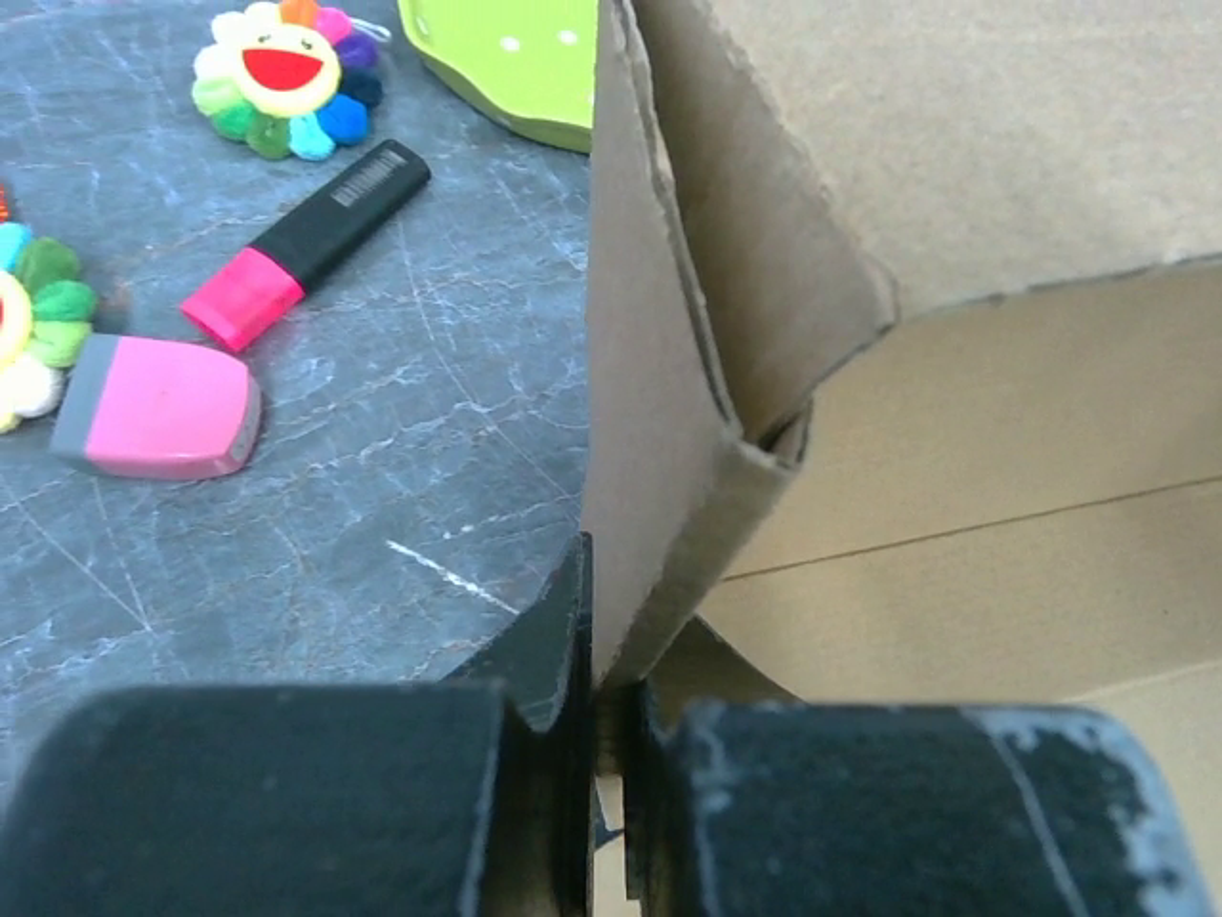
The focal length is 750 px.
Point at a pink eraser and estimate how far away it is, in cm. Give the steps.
Position in the image: (155, 409)
Opposite edges: (148, 476), (168, 341)
Apparent span = sqrt((168 - 148)**2 + (476 - 341)**2) = 136 px
Physical span ~ 4.4 cm
Depth = focal length * physical span / apparent span = 750 * 4.4 / 136 = 24.3 cm
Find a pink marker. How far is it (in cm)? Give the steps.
Position in the image: (291, 258)
Opposite edges: (286, 217), (332, 270)
Apparent span = sqrt((332 - 286)**2 + (270 - 217)**2) = 70 px
Physical span ~ 2.5 cm
Depth = focal length * physical span / apparent span = 750 * 2.5 / 70 = 26.8 cm
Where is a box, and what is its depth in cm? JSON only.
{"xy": [905, 239], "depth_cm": 5.7}
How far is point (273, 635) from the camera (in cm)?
23.4
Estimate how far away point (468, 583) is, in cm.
24.9
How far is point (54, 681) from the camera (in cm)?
22.1
